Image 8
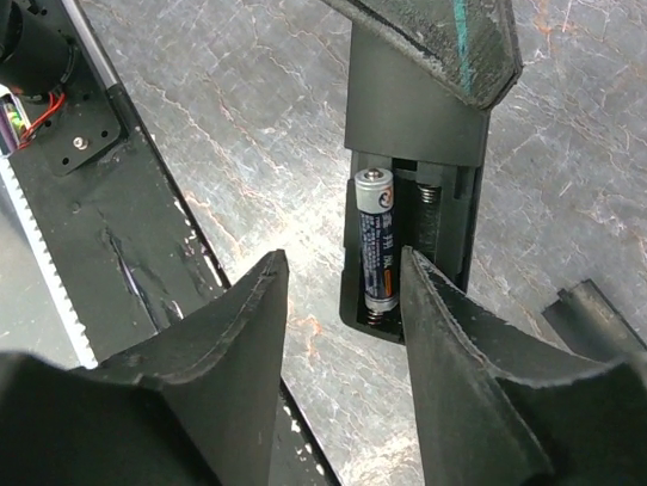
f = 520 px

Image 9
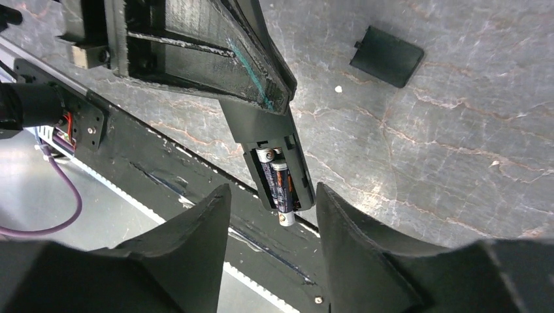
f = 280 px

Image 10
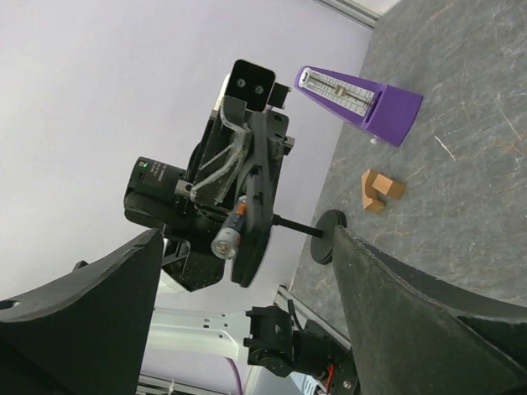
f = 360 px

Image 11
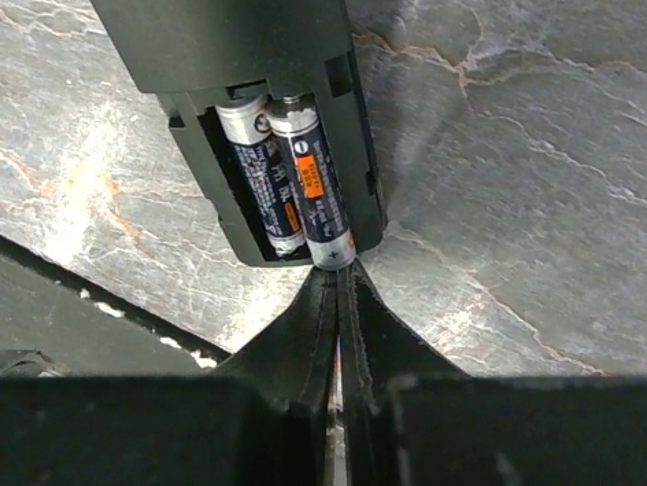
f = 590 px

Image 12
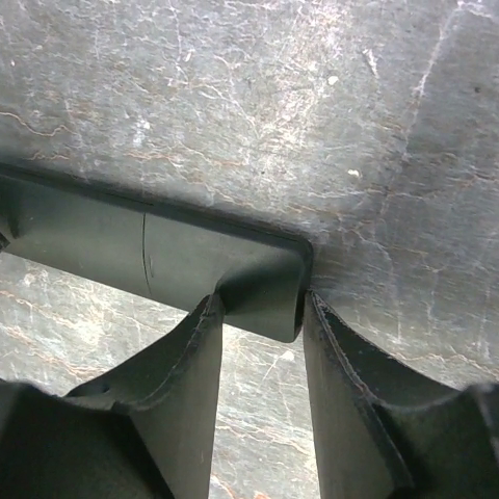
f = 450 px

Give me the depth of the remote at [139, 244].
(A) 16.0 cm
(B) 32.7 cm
A
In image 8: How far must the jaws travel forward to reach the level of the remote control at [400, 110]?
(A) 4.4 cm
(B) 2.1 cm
B
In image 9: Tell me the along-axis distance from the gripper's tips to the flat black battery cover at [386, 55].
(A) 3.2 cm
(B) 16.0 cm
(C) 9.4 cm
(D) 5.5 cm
B
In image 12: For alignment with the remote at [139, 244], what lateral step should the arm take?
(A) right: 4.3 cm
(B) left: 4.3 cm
B
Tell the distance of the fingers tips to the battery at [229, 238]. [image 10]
0.9 cm
